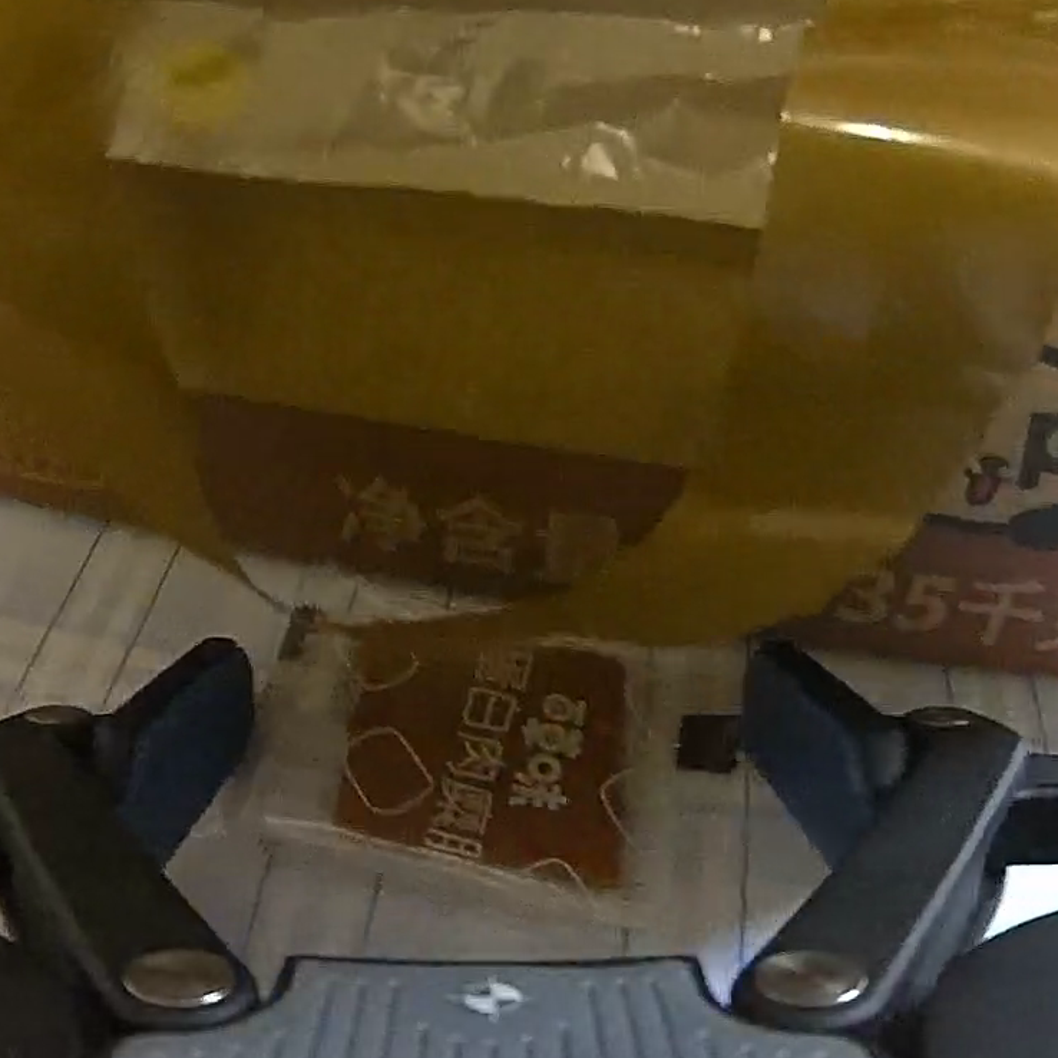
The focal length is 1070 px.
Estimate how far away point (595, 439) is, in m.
0.13
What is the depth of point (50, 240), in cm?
12.3
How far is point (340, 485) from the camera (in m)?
0.14
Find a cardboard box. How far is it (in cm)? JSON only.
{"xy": [455, 291], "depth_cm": 11.7}
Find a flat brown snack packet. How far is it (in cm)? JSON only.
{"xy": [489, 789], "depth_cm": 14.4}
